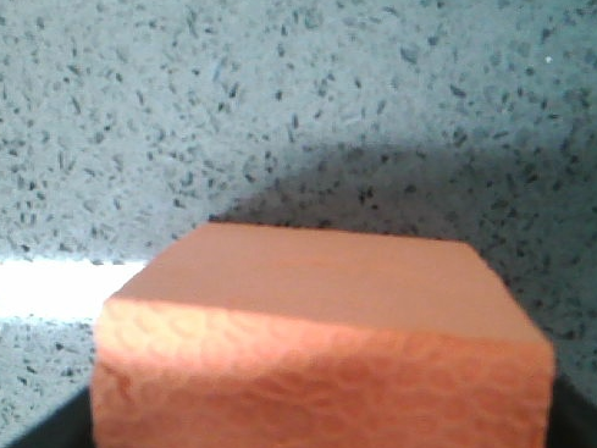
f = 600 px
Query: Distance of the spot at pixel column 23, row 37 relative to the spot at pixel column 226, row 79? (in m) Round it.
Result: Approx. 0.05 m.
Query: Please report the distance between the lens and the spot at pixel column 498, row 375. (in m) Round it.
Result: Approx. 0.08 m.
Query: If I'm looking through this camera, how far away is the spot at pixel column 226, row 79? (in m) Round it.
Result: Approx. 0.13 m.
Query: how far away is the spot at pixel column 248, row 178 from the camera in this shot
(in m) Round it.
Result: Approx. 0.14 m.
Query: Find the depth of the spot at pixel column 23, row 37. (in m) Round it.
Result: Approx. 0.14 m.
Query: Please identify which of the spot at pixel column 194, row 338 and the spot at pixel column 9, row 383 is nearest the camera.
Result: The spot at pixel column 194, row 338.
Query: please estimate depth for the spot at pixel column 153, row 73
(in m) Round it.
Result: Approx. 0.14 m.
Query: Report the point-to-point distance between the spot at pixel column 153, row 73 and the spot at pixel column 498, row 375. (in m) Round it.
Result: Approx. 0.10 m.
